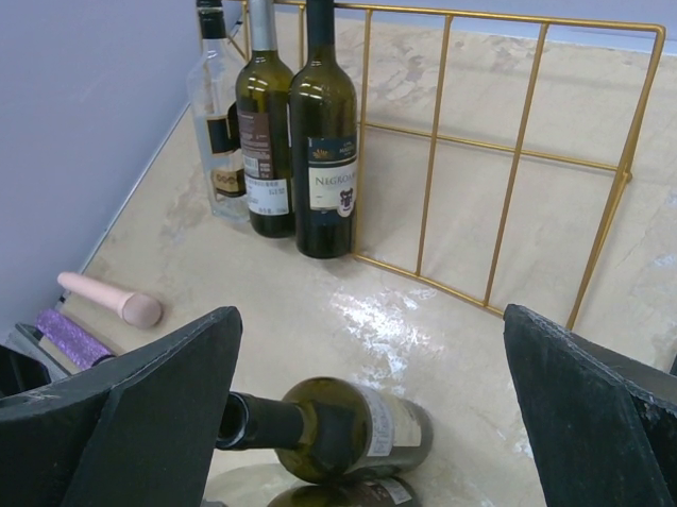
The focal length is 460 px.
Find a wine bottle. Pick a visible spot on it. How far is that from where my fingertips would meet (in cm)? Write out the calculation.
Where the fingertips would meet: pixel (367, 340), depth ≈ 14.8 cm
Wine bottle: pixel (322, 91), depth ≈ 46.6 cm
Ahead = object depth - fingertip depth = 46.6 - 14.8 = 31.8 cm
Right of the fingertips ≈ -4.9 cm
Down from the fingertips ≈ -19.4 cm
Distance = √(ahead² + right² + down²) = √(31.8² + (-4.9)² + (-19.4)²) = 37.6 cm
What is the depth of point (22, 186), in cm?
71.3
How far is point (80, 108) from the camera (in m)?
0.743
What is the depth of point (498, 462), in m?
0.447
